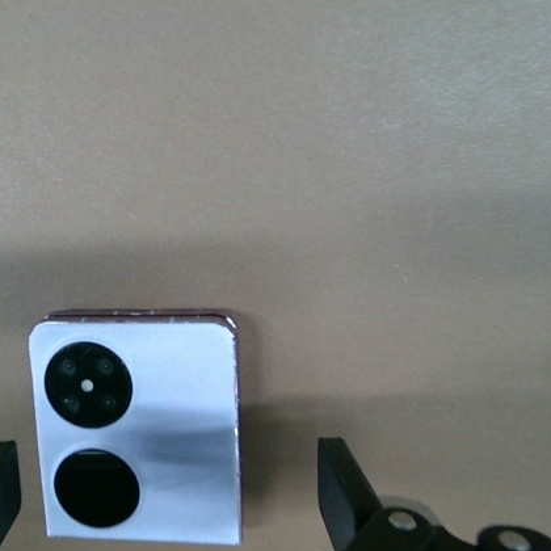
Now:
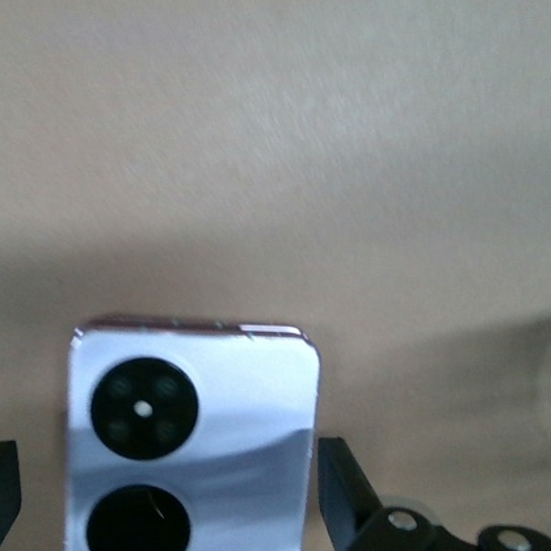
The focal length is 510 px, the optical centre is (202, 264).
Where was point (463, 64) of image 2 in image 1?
out of view
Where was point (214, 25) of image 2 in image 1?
out of view
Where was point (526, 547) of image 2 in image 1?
on the gripper
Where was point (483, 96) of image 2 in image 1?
out of view
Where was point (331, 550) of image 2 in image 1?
on the gripper
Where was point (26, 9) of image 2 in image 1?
out of view
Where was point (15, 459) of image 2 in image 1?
on the gripper
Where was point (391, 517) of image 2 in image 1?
on the gripper
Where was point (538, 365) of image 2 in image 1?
out of view
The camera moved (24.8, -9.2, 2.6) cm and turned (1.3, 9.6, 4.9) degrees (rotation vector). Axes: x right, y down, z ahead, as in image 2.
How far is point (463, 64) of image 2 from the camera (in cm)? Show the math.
Match in image 1: out of view, so can't triangulate
Estimated depth ≈ 15.4 cm
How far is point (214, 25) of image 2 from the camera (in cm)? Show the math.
Match in image 1: out of view, so can't triangulate
Estimated depth ≈ 14.9 cm
